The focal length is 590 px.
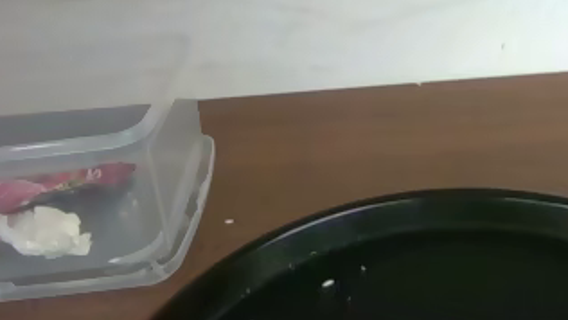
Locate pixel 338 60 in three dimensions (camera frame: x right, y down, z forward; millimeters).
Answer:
(59, -104, 609)

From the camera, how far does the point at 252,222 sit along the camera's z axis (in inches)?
17.14

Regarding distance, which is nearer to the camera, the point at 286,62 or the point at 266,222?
the point at 266,222

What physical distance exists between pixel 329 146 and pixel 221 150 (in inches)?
3.89

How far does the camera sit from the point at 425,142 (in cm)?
49.9

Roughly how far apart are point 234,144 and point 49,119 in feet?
0.769

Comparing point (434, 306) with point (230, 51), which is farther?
point (230, 51)

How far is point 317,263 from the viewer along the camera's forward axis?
0.376 metres

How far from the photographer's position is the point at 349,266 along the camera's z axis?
368 mm

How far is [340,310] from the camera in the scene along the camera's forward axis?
0.337m

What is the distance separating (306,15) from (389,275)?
0.319 meters

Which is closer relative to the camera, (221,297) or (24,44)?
(221,297)

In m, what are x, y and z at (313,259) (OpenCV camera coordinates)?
(0.020, 0.064, 0.378)

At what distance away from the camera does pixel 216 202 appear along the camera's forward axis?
0.468 meters

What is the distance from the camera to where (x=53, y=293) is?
1.298 feet

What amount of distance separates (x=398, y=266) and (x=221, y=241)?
0.129 meters

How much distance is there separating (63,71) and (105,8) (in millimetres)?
87

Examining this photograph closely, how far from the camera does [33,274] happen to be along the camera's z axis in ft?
1.316

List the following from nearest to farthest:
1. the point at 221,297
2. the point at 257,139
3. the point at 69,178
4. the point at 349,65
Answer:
the point at 221,297 → the point at 69,178 → the point at 257,139 → the point at 349,65

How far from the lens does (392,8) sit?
22.57 inches

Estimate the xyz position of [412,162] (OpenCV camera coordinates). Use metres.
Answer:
(0.107, 0.002, 0.475)

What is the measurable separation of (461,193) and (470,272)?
0.063m

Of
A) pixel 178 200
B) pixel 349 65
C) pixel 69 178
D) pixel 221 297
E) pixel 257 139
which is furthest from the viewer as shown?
pixel 349 65
